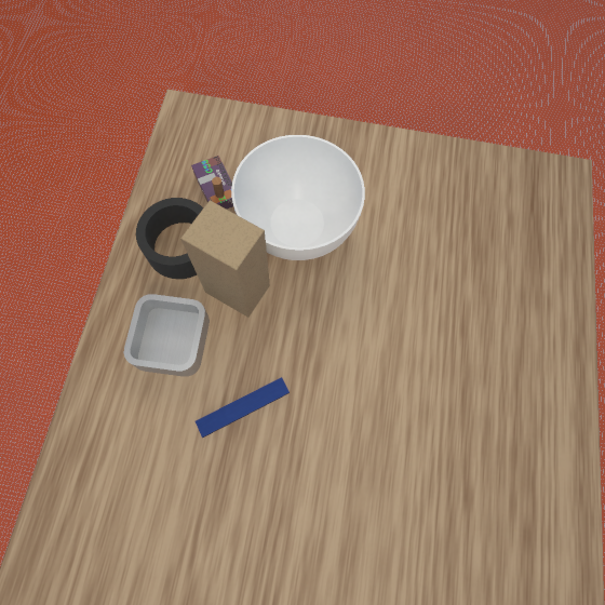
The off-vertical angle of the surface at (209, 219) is 90 degrees.
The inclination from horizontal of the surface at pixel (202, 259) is 90 degrees.
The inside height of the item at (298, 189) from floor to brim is 0.085 m.
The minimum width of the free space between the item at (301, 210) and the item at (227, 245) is 0.017 m.
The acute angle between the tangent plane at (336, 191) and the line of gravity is 37 degrees.
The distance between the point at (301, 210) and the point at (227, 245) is 0.224 m.
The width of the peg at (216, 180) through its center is 0.013 m.
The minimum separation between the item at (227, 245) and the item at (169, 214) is 0.018 m.
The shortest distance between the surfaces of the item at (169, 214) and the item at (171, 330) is 0.038 m.
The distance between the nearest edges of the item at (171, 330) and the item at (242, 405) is 0.056 m.
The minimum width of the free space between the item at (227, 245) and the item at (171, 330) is 0.023 m.
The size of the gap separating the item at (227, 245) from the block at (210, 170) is 0.079 m.
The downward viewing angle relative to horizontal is 70 degrees.
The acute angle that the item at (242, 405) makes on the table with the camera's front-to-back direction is 58 degrees.
